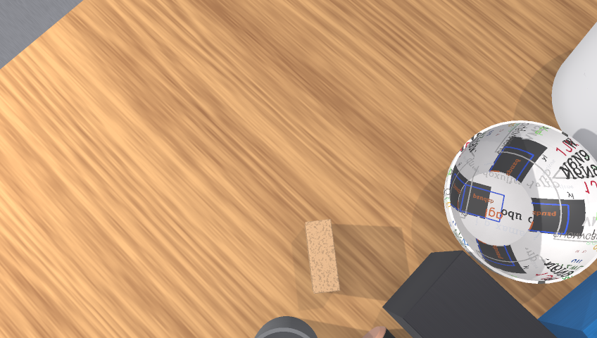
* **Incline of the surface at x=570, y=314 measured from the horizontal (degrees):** 90 degrees
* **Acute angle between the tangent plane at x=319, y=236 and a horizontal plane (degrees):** 0 degrees
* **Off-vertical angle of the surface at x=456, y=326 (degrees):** 90 degrees
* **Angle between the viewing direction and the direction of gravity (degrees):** 13 degrees
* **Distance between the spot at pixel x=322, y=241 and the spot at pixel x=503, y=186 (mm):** 232 millimeters
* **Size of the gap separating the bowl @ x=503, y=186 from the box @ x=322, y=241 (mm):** 118 millimeters
